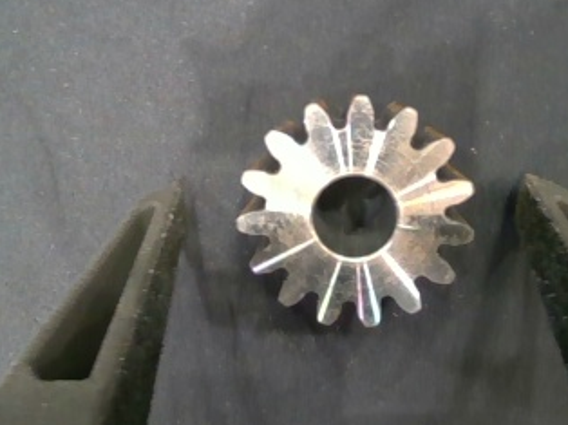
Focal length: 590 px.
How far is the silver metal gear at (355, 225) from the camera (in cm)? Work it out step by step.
Actual size ≈ 4.0 cm
Edge pixels: (355, 98), (355, 304)
Size in pixels = 304 − 98 = 206 px
Distance from the camera = focal length × actual size ÷ size in pixels = 590 × 4.0 ÷ 206 = 11.5 cm
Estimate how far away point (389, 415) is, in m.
0.141
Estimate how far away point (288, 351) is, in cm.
13.9
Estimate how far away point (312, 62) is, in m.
0.121
